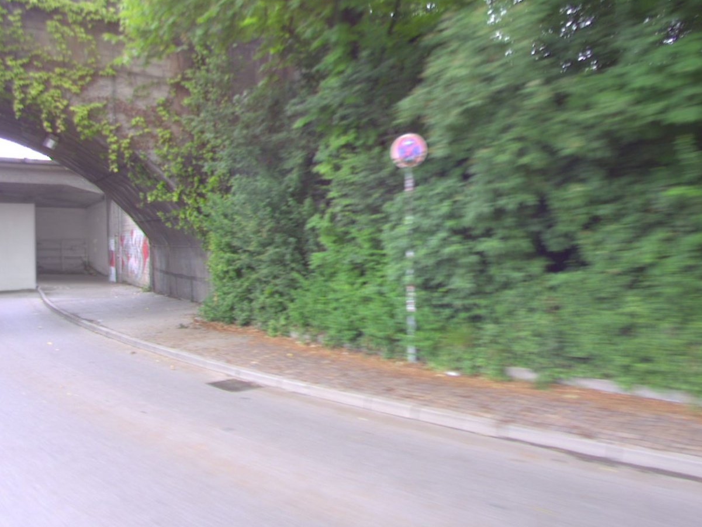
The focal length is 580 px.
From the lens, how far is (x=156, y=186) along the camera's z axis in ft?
51.7

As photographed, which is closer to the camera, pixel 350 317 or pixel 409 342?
pixel 409 342

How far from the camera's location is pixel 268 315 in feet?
38.0

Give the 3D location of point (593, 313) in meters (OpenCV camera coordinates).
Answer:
(2.54, 0.51, 5.91)

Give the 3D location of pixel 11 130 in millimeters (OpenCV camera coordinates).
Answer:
(-9658, -3717, 17635)

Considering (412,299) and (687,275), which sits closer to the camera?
(687,275)

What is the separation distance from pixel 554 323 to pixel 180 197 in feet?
37.0

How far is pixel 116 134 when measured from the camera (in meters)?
14.2

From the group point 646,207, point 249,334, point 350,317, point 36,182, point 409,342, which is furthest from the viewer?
point 36,182

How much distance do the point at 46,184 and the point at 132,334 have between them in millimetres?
19995

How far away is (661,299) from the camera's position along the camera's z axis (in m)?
5.50

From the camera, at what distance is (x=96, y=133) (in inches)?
562

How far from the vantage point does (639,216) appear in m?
5.75

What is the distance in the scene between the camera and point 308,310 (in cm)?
999

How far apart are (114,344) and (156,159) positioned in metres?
4.86

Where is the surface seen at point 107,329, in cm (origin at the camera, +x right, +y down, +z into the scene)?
(-539, 143, 1357)

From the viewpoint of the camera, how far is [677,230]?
5539mm

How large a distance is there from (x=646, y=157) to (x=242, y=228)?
26.5 ft

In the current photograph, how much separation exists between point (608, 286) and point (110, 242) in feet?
98.9

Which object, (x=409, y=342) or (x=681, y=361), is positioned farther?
(x=409, y=342)

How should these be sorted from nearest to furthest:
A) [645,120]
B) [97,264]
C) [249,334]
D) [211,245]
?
[645,120]
[249,334]
[211,245]
[97,264]

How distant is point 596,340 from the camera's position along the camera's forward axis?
5.72m

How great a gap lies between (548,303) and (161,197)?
1100 centimetres
